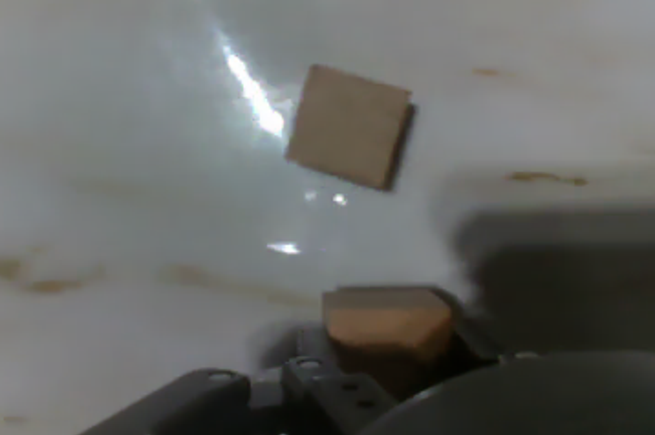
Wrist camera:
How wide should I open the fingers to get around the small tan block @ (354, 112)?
~1.2 inches.
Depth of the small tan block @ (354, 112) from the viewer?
~9.1 inches.
